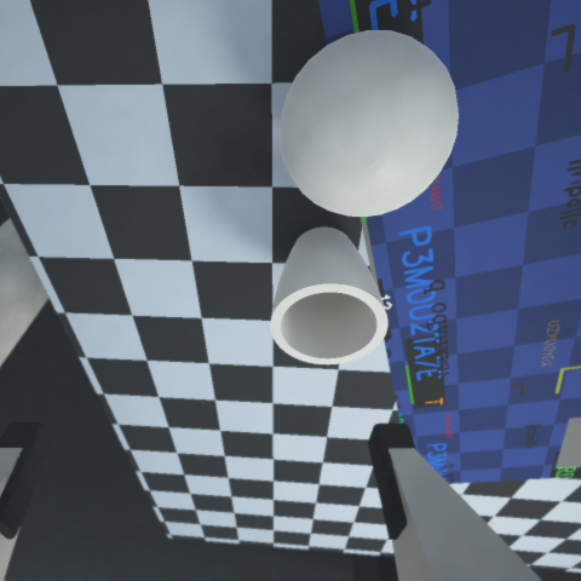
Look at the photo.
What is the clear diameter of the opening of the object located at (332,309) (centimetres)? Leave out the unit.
5
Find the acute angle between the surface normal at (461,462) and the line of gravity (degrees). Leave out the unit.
0
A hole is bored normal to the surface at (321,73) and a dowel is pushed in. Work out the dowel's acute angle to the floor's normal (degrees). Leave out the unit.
67
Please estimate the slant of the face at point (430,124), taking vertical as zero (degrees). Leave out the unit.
53
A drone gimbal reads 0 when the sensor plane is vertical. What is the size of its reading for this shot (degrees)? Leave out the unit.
49
